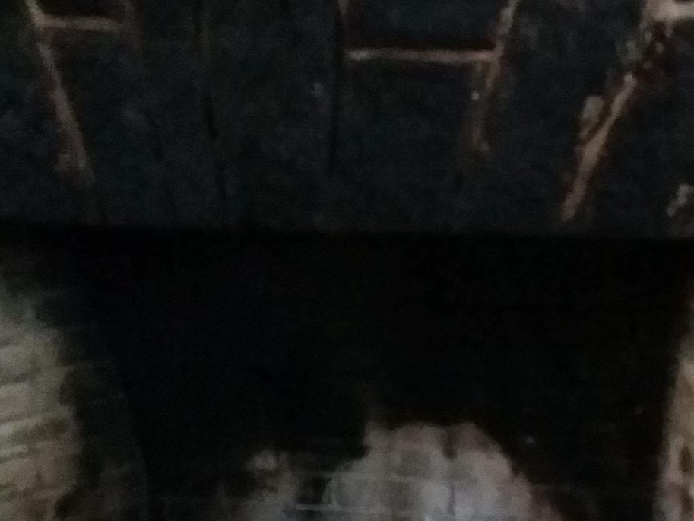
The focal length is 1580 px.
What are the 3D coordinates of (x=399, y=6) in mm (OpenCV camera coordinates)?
(71, -334, 2109)

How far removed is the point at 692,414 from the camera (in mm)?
2464

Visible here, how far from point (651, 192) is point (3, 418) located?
130 cm

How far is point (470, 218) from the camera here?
2194 mm

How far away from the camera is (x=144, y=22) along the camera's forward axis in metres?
2.23

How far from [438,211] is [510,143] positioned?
147mm

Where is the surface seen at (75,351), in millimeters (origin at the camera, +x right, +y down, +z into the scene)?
(-490, 168, 2955)

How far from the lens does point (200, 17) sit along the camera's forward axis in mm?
2204

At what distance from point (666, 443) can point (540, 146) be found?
73 centimetres

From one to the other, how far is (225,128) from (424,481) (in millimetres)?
889

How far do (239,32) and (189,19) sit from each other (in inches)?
2.9

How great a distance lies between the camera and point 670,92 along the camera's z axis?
204cm

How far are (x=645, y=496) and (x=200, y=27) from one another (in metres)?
1.12

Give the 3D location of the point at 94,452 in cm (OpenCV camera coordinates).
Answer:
(-46, 35, 296)

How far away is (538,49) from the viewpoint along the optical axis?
2071 millimetres

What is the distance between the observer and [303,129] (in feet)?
7.24

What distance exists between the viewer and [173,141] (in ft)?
7.48

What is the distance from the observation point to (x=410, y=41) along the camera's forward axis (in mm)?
2123
